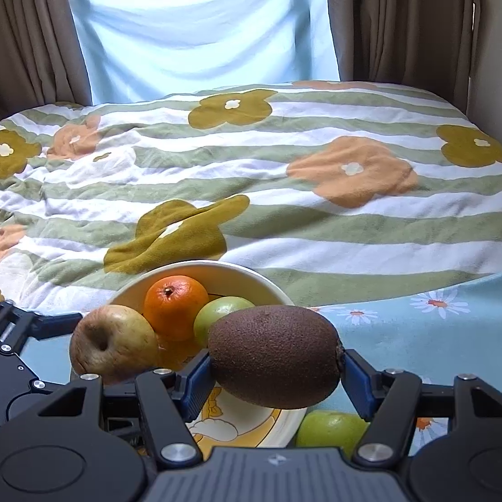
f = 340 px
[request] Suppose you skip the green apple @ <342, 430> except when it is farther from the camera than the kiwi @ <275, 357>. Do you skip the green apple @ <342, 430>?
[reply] no
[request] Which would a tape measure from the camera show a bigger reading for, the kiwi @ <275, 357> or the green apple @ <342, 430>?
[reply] the green apple
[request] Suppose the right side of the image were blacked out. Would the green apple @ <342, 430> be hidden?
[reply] yes
